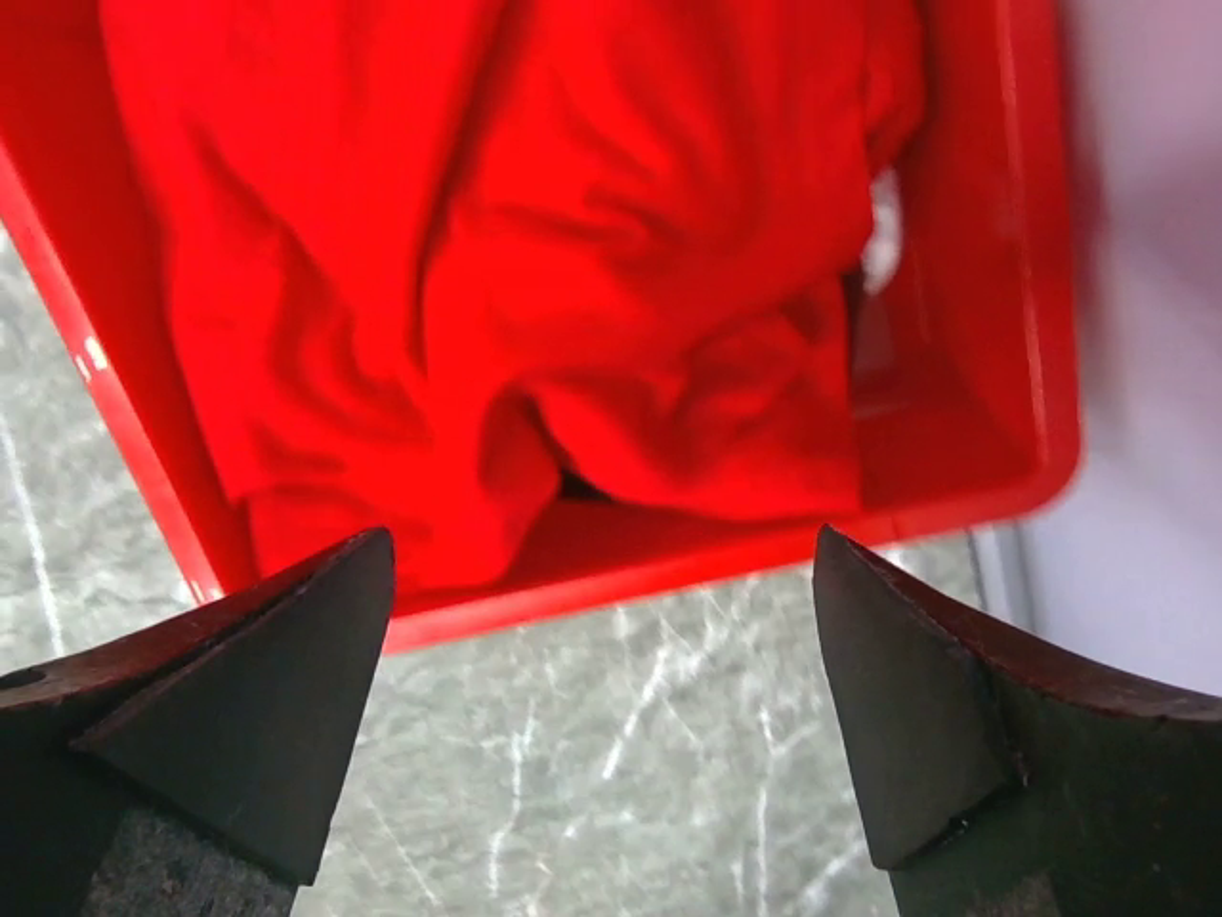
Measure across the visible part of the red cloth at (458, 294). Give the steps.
Real size: about 21.0 cm
Edge pixels: (168, 294), (839, 294)
Size in the image = 839 - 168 = 671 px
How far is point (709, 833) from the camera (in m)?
0.38
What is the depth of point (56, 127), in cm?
21.9
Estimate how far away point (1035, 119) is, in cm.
19.3
